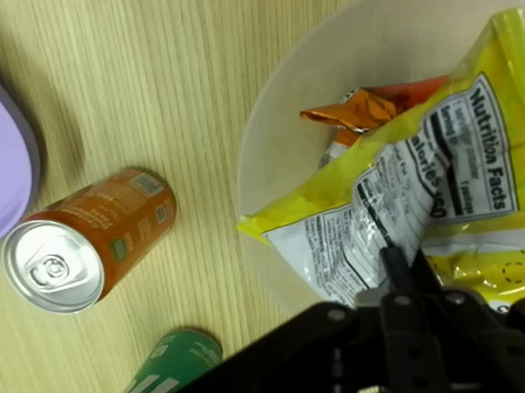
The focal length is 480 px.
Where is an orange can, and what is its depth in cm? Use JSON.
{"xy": [79, 244], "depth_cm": 24.5}
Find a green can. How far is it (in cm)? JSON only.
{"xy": [185, 354], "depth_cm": 34.4}
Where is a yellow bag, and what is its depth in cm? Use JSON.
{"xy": [451, 179], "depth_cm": 15.5}
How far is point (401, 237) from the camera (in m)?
0.157
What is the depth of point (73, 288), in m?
0.253
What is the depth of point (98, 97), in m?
0.317
